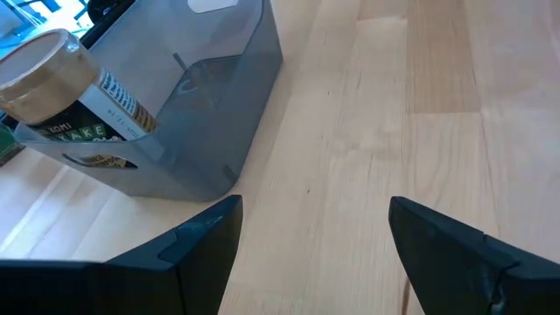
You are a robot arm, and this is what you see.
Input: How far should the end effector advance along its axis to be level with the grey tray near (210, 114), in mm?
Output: That'd be 76 millimeters.
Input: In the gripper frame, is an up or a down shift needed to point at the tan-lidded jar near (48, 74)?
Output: Go up.
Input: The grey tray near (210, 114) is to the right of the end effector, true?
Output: no
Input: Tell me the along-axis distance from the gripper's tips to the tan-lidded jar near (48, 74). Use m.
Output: The tan-lidded jar near (48, 74) is 0.061 meters ahead.
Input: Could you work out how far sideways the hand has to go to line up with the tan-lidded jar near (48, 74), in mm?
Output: Around 137 millimeters to the left.
